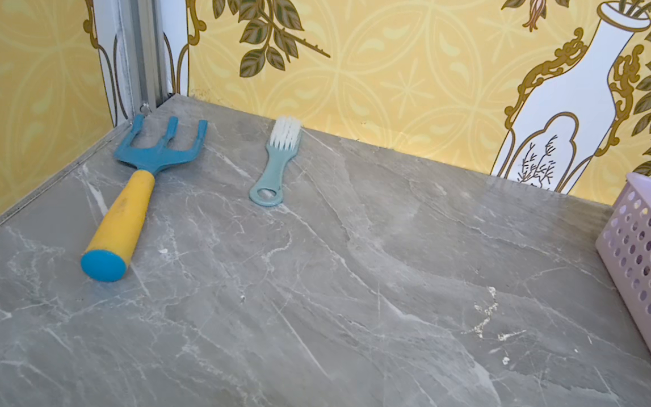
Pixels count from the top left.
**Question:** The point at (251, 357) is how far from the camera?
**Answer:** Roughly 9 in

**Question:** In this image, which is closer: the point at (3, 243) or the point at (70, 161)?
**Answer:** The point at (3, 243)

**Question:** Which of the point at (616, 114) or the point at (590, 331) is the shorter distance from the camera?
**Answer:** The point at (590, 331)

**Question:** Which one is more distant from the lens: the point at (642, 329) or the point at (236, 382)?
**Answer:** The point at (642, 329)

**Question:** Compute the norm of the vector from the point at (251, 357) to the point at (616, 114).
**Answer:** Roughly 21 in

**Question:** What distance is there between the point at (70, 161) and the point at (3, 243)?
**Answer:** Roughly 7 in

